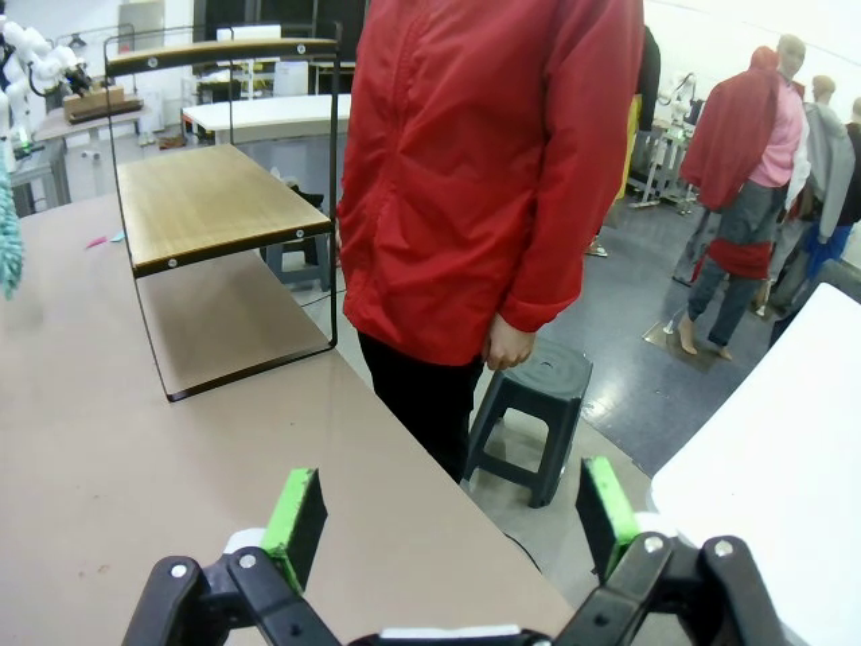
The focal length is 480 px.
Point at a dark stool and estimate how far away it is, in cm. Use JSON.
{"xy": [545, 389], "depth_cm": 124.7}
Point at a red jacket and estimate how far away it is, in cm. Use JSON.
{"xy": [486, 160], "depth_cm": 54.4}
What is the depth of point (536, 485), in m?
1.348
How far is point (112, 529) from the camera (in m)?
0.329
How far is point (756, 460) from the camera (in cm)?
48.2
